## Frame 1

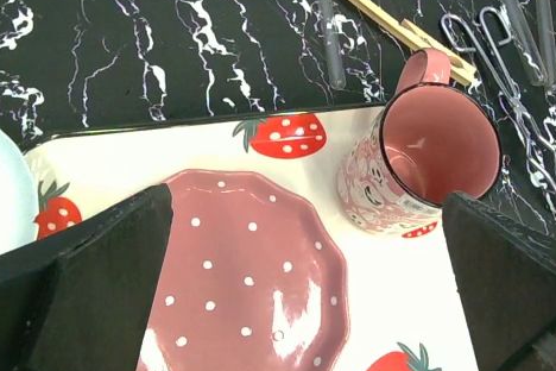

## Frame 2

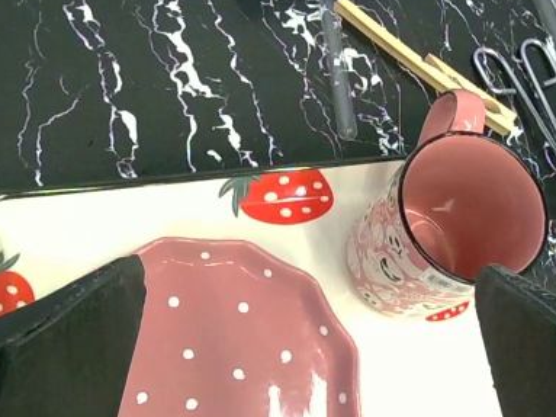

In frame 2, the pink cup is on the right.
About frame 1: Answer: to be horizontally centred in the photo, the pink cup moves left.
